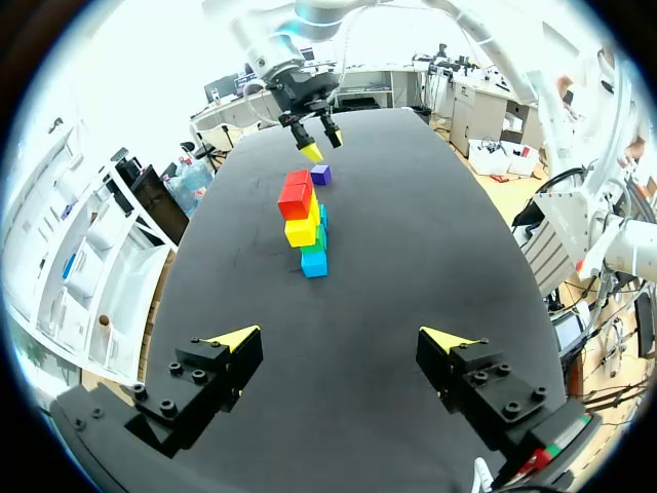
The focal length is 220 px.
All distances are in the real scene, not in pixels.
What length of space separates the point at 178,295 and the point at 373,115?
78.6cm

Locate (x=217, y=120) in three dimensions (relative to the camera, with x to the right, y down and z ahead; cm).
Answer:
(-190.9, -205.4, 254.2)

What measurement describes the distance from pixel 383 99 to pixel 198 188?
8.437 feet

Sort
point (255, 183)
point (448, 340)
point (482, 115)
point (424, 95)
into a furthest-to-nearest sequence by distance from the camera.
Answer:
point (424, 95) > point (482, 115) > point (255, 183) > point (448, 340)

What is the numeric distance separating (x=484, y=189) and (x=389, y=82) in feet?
8.605

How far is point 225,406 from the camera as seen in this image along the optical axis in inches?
2.44

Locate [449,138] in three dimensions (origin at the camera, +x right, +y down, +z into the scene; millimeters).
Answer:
(1247, -1279, 1968)

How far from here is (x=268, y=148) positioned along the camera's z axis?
0.602 meters

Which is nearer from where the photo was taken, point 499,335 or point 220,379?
point 220,379

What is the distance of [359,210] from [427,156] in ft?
0.834

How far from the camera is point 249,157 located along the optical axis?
1.928 feet

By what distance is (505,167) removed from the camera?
1485 mm

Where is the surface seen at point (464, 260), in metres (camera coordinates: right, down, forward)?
(0.192, 0.014, 0.290)

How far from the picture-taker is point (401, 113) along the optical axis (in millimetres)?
653

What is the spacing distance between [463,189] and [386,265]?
0.821 ft

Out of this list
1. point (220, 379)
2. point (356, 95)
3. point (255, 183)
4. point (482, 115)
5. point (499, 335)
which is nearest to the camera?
point (220, 379)

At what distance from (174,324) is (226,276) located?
14.2 centimetres

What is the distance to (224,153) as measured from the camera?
6.394ft

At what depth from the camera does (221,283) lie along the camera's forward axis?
0.326 metres

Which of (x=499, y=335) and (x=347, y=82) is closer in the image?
(x=499, y=335)

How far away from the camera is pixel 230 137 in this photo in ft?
5.164

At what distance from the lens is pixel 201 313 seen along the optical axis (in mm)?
296

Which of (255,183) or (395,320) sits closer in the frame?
(395,320)
